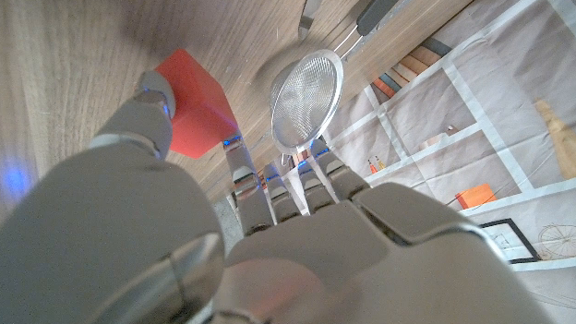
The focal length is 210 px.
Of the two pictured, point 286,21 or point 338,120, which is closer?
point 286,21

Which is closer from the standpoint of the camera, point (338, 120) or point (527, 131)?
point (527, 131)

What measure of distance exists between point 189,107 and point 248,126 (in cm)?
28.5

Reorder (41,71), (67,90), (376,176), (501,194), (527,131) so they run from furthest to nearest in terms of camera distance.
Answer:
1. (376,176)
2. (501,194)
3. (527,131)
4. (67,90)
5. (41,71)

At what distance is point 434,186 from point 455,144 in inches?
4.16

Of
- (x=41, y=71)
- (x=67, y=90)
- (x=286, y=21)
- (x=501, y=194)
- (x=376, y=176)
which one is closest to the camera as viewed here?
(x=41, y=71)

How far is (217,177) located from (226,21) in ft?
1.615

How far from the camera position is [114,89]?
0.575ft

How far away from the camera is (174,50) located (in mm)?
172

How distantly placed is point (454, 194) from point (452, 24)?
34.6 centimetres

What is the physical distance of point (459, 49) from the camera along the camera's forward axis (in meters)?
0.444

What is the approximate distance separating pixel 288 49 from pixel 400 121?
1.361 ft

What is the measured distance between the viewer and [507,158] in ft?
1.421

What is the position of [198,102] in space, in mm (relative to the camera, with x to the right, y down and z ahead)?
(-51, -31, 118)

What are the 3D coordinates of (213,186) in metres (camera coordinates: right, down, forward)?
(-0.246, 0.074, 0.679)

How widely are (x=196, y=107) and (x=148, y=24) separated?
0.079 metres

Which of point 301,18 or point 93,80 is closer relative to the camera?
point 93,80

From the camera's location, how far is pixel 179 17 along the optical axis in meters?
0.152

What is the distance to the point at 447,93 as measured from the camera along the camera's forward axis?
47.0 cm

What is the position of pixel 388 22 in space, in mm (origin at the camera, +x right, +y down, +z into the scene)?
(152, -195, 322)

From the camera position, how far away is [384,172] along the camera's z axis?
23.63 inches

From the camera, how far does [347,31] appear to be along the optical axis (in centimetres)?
28.3

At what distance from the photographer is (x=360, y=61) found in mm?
400
